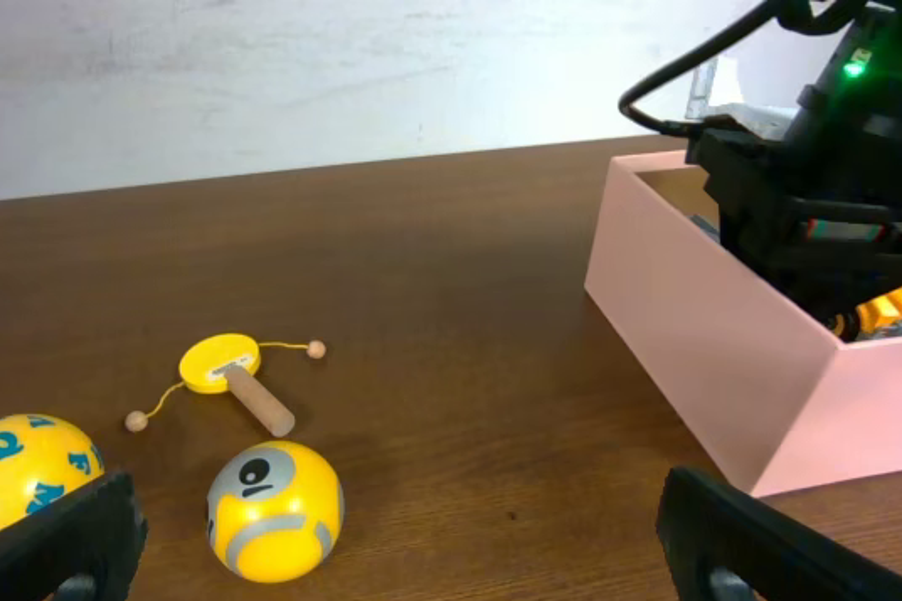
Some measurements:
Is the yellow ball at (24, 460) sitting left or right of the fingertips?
I'd say left.

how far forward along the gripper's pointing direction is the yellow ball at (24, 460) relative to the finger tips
The yellow ball at (24, 460): 10.1 centimeters.

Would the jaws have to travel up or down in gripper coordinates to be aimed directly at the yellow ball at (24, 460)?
Go down.

